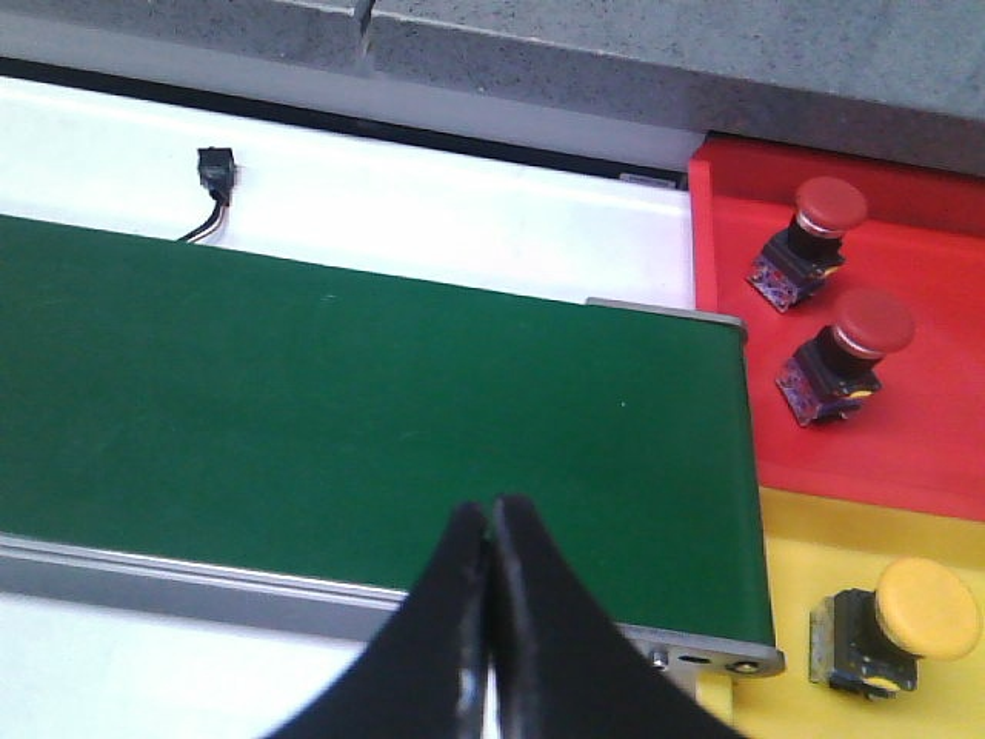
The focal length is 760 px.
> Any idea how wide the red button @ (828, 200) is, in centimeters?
~3.6 cm
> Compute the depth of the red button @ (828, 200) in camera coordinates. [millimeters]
~409 mm
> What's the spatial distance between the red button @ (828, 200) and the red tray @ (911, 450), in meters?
~0.141 m
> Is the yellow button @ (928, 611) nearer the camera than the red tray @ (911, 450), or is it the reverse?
The yellow button
